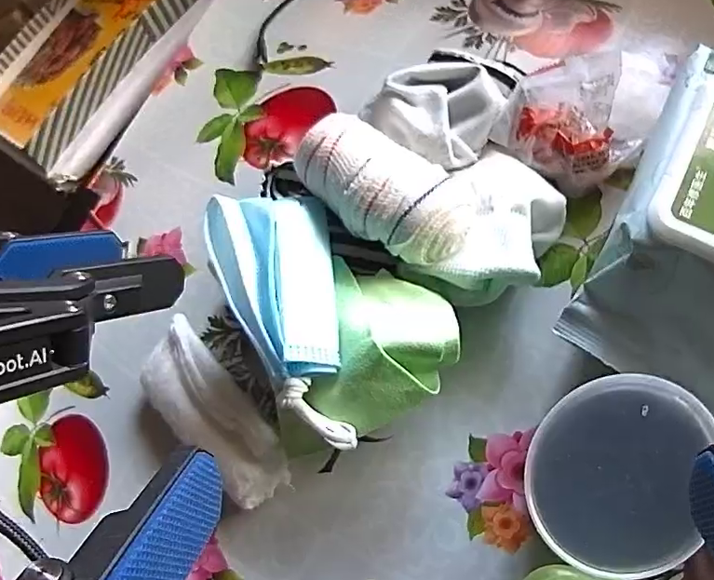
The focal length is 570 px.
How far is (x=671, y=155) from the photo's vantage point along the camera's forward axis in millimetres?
200

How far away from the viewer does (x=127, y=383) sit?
12.56 inches

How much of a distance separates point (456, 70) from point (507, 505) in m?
0.206

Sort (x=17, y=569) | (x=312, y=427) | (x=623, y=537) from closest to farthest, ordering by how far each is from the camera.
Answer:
(x=623, y=537)
(x=312, y=427)
(x=17, y=569)

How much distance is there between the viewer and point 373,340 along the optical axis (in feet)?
0.717

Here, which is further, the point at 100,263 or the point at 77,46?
the point at 77,46

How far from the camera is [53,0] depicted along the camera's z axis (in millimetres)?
551

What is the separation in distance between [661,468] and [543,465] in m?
0.040

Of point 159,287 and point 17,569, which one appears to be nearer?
point 159,287

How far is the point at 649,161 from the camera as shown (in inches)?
8.42

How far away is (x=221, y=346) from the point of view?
307 millimetres

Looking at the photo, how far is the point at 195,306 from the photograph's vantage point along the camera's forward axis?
1.062 feet

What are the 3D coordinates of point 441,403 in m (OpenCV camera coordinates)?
(0.038, 0.052, 0.255)

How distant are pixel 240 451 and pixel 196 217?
0.529 feet

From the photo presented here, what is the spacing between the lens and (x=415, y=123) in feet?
0.859

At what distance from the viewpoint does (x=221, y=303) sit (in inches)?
12.54

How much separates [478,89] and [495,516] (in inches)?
7.77

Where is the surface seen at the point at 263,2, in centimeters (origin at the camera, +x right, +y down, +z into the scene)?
(-8.1, -22.6, 41.2)

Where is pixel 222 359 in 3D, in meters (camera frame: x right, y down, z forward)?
(-0.073, 0.037, 0.304)

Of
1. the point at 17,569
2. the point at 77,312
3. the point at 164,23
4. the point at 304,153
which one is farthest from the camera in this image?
the point at 164,23

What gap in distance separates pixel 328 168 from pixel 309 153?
13 millimetres

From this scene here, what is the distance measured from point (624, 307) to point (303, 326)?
0.418ft

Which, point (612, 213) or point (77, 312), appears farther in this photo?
point (612, 213)
